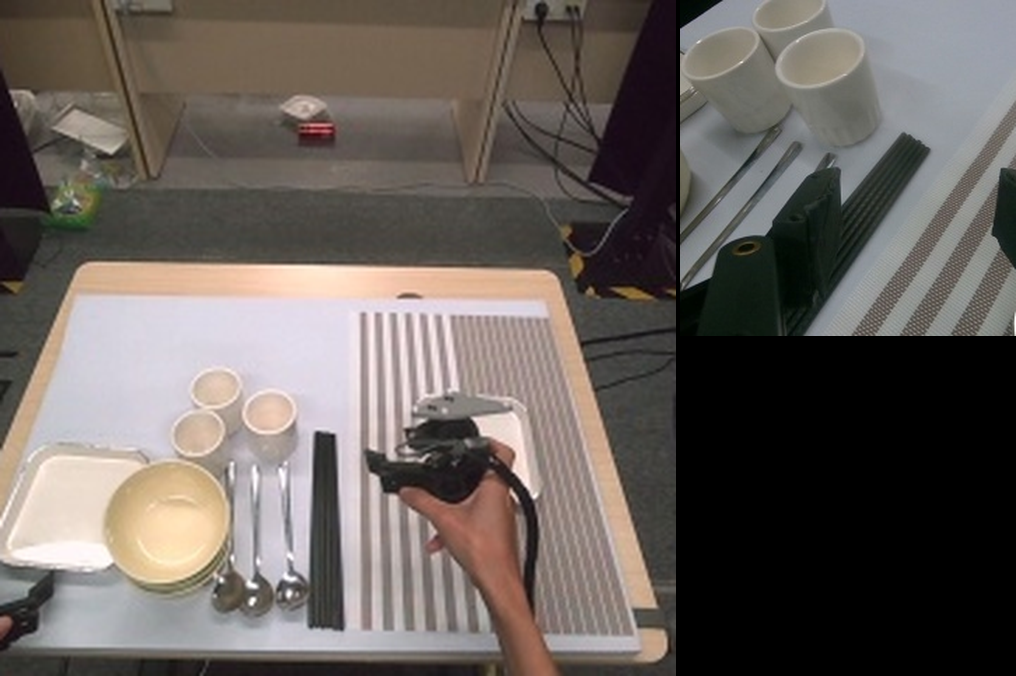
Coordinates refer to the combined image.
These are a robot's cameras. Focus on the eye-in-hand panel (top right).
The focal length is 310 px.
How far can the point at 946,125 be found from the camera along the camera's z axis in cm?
23.8

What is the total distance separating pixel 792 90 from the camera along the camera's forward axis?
0.206m

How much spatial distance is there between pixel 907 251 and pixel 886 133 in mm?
100

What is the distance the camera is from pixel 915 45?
0.301 m

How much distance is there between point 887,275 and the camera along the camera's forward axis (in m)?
0.188

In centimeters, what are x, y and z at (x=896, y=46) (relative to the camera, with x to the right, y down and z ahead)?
(5.0, -12.4, 30.8)

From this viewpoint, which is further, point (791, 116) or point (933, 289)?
point (791, 116)

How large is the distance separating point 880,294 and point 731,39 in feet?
0.763

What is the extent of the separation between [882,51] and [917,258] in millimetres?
214

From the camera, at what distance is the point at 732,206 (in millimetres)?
251

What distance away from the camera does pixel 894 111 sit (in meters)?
0.260

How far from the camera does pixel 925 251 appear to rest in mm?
189

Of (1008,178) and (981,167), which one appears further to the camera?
(981,167)

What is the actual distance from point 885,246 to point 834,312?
5.0cm

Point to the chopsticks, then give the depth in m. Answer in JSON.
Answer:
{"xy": [880, 174], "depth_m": 0.226}

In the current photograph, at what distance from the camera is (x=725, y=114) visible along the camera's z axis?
0.268 meters

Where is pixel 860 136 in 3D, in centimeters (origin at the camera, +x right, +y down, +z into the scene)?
(1.0, -2.5, 24.2)

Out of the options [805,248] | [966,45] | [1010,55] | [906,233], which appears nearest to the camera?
[805,248]
